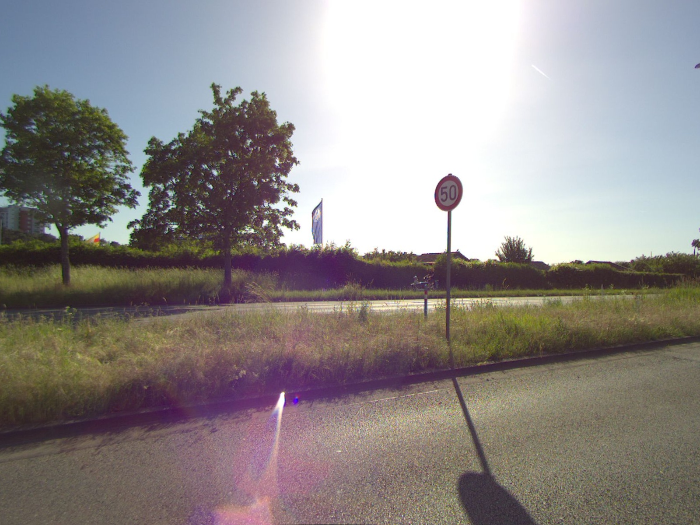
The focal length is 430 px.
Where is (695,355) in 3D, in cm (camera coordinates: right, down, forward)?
(622, 162, 803)

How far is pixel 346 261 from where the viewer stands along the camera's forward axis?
3218cm

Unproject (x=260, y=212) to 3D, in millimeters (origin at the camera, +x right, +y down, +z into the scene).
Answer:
(-5837, -3086, 27792)

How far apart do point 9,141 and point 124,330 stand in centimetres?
2248

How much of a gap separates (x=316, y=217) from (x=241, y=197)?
1564 centimetres

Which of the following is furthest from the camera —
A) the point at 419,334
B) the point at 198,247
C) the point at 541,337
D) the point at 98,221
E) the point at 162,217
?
the point at 198,247

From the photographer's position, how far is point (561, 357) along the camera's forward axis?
7.47 metres

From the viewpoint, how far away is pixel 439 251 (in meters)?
39.0

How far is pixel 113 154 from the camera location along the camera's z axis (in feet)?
77.0

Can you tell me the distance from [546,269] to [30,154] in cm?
4489

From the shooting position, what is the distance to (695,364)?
7385 mm

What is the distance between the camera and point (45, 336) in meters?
5.78

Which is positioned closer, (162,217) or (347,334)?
(347,334)

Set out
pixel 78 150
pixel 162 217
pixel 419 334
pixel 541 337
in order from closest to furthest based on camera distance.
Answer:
pixel 419 334, pixel 541 337, pixel 78 150, pixel 162 217

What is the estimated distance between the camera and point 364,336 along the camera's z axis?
6385 millimetres

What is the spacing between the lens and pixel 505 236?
1934 inches

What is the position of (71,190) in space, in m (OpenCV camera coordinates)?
(-16.65, -4.13, 25.13)

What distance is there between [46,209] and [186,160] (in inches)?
303

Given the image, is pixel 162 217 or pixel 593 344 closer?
pixel 593 344

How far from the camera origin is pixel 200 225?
2711cm

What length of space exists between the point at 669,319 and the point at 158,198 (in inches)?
948

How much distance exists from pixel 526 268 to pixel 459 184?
3981 cm

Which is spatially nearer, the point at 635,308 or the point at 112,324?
the point at 112,324
